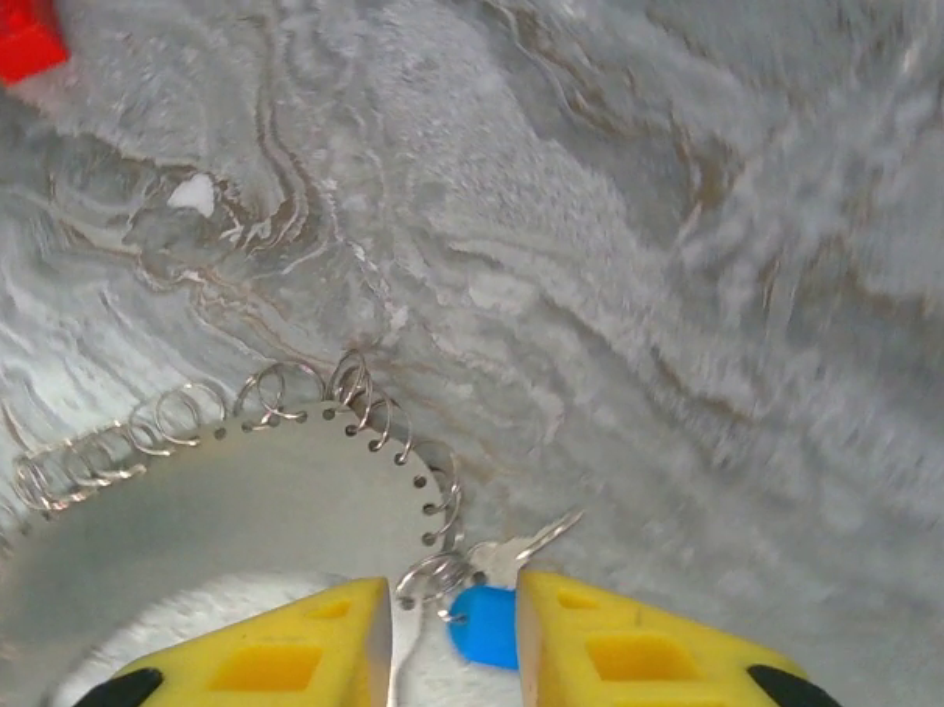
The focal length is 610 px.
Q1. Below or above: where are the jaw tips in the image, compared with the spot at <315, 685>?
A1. In the image, the jaw tips are above the spot at <315, 685>.

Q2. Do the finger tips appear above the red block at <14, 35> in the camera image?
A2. No.

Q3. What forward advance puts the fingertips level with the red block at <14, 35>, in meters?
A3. 0.231 meters in the pointing direction.

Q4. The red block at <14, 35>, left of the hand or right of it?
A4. Easy: left.

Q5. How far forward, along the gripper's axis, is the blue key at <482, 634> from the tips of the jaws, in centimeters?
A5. It's 5.8 centimeters.

